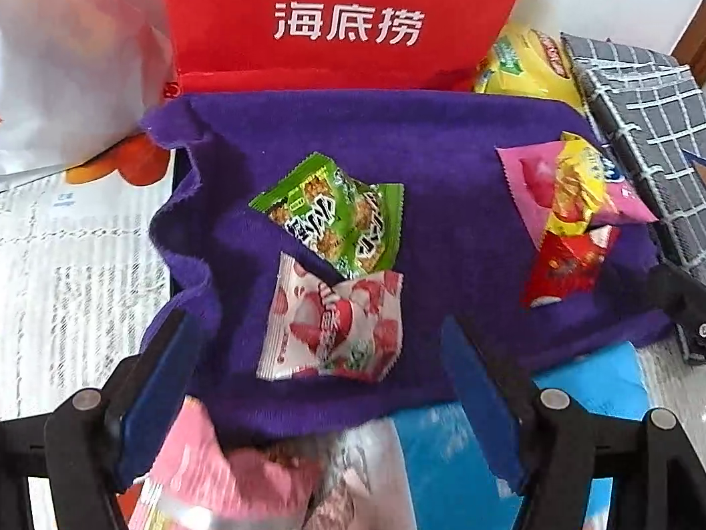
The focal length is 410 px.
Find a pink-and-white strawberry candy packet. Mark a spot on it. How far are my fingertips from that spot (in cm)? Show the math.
Where the fingertips would meet: at (319, 318), depth ≈ 13.1 cm
Pink-and-white strawberry candy packet: at (330, 328), depth ≈ 19.7 cm
Ahead = object depth - fingertip depth = 19.7 - 13.1 = 6.6 cm
Right of the fingertips ≈ 0.5 cm
Down from the fingertips ≈ 2.3 cm
Distance = sqrt(ahead^2 + right^2 + down^2) = sqrt(6.6^2 + 0.5^2 + 2.3^2) = 7.0 cm
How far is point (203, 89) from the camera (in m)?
0.262
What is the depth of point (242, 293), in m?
0.225
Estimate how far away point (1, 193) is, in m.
0.242
